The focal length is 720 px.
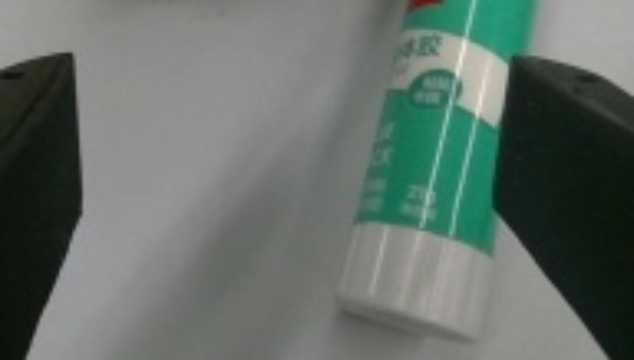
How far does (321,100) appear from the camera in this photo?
15.0 cm

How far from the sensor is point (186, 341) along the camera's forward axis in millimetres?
136

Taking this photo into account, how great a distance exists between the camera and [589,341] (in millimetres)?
149

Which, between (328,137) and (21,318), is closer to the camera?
(21,318)

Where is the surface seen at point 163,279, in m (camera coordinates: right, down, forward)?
(-0.030, 0.019, 0.138)

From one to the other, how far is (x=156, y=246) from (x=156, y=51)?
0.133 ft

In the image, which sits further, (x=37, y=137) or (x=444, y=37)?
(x=444, y=37)

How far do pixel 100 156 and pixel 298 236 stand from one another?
0.139ft

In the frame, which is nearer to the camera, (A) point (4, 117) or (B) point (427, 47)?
(A) point (4, 117)

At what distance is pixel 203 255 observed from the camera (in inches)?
5.51

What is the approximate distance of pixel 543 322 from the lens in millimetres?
148

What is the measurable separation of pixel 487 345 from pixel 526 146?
61mm

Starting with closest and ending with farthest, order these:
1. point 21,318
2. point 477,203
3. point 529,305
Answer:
point 21,318, point 477,203, point 529,305

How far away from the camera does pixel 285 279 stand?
142 mm

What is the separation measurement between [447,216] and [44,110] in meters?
0.070

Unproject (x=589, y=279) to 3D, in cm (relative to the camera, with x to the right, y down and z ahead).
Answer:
(3.1, 1.1, 8.9)

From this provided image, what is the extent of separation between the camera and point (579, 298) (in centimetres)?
9.1

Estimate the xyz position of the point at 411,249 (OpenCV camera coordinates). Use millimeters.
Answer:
(15, 11, 122)

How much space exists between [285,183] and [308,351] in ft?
0.106

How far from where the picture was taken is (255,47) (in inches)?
5.92

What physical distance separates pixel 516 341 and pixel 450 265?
3.3 centimetres

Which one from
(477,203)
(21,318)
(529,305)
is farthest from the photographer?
(529,305)

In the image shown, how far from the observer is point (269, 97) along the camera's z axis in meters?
0.149
